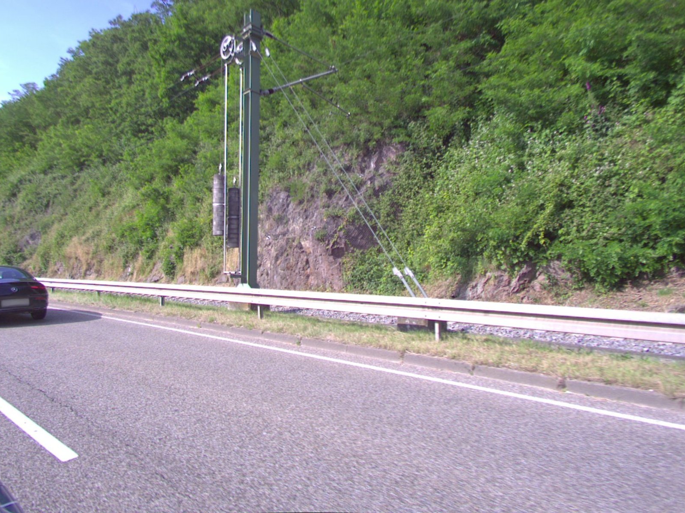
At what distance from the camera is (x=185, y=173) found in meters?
27.1

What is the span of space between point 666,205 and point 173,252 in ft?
74.8

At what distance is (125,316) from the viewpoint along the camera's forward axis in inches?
434

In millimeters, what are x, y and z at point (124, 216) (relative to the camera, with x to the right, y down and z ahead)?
(-16840, -2990, 31917)

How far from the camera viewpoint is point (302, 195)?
20.4 meters

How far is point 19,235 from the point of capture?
43.5m

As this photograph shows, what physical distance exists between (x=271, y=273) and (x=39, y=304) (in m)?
11.3

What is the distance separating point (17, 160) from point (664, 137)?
71.0m

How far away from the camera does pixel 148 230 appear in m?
28.3

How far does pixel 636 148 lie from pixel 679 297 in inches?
175

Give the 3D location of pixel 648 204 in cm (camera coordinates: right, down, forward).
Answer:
(776, -129, 1144)

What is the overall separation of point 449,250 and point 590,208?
4346 mm

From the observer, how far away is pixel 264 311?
35.0ft

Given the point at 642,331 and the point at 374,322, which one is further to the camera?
the point at 374,322

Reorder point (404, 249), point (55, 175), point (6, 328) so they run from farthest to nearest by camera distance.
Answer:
point (55, 175) > point (404, 249) > point (6, 328)

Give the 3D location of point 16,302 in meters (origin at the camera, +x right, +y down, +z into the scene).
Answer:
(-6.77, 0.94, 8.41)

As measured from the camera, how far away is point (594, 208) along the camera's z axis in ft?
41.3

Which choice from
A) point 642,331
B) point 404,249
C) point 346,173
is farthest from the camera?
point 346,173

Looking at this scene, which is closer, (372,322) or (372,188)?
(372,322)

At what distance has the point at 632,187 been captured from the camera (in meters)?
12.3

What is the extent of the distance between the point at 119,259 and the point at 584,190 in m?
29.5

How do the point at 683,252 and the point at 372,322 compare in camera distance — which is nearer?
the point at 372,322

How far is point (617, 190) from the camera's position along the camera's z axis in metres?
12.6
